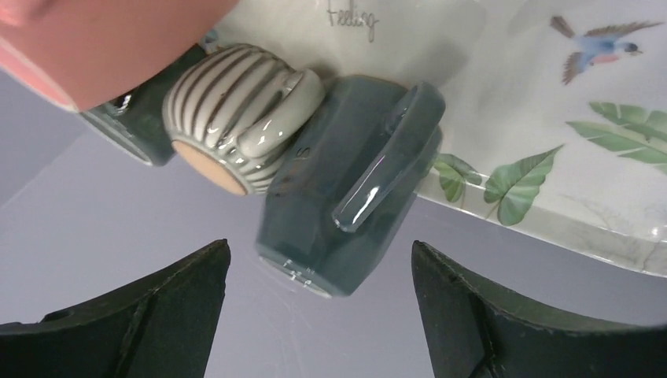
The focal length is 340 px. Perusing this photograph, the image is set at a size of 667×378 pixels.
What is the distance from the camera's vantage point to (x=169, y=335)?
93mm

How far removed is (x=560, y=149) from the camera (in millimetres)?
170

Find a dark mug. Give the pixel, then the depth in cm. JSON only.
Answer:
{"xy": [346, 196], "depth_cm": 16.1}

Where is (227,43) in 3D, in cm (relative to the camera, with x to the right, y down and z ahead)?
(-7.8, -10.4, 23.5)

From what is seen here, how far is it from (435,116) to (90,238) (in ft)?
1.257

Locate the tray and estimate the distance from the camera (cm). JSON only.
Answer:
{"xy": [551, 196], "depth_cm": 20.4}

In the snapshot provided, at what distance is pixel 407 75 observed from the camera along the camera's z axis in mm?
178

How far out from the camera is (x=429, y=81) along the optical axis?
17.4 cm

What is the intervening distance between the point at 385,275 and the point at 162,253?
0.732ft

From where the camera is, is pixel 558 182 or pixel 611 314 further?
pixel 611 314

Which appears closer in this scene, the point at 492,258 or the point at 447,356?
the point at 447,356

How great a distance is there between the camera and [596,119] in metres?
0.147

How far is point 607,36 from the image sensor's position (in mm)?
119

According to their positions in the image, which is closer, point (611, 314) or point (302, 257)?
point (302, 257)

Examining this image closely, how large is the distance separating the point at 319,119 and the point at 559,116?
0.120 meters

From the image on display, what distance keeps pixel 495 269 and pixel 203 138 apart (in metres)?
0.241

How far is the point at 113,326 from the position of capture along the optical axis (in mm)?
70

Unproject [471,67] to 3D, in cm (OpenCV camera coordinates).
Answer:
(6.1, -5.8, 15.5)

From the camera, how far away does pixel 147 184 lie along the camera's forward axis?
38.7 centimetres
